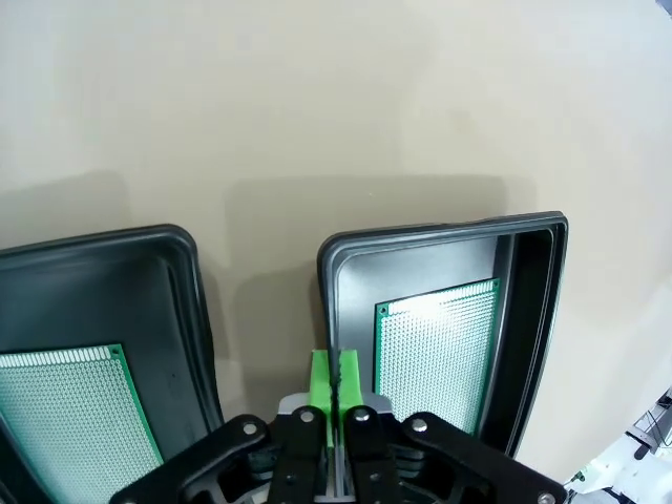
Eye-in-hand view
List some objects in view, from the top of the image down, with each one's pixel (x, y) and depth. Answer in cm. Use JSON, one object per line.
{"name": "green perforated circuit board", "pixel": [434, 351], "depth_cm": 17.6}
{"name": "green perforated circuit board", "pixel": [76, 417], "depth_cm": 13.4}

